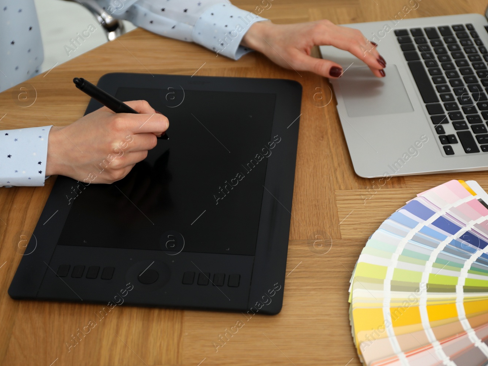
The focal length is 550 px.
the shirt cuff @ (12, 158) z distance from camera:
57.3 centimeters
deeper of the stylus pen and point (250, 291):
the stylus pen
the laptop trackpad depth value:
62.7 centimeters
the laptop trackpad @ (373, 92) / the shirt cuff @ (12, 158) distance:
40.1 centimeters
closer to camera (point (366, 239) vs point (332, 6)):
point (366, 239)
point (316, 184) depth:
55.9 centimeters
